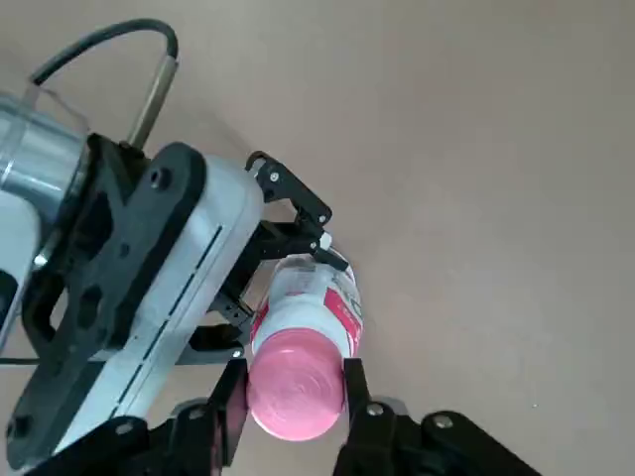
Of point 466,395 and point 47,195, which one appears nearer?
point 47,195

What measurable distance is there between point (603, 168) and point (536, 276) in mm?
109

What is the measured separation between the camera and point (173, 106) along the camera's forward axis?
1.090 ft

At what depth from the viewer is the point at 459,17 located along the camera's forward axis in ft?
1.051

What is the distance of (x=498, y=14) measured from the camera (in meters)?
0.320

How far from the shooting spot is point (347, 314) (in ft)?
0.652

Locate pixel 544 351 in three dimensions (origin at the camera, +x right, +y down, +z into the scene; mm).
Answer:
(205, 102, 348)

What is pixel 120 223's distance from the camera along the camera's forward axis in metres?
0.120

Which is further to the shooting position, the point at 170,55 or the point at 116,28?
the point at 116,28

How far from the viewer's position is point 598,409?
0.353 m

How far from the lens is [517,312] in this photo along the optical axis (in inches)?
13.55

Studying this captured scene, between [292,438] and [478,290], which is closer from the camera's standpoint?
[292,438]

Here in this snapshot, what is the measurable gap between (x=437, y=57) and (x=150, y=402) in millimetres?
326

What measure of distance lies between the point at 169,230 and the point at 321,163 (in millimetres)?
239

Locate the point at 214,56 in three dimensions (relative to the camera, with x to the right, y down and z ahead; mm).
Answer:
(-89, -158, 327)

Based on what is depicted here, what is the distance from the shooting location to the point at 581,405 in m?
0.353

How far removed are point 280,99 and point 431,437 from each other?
295 mm
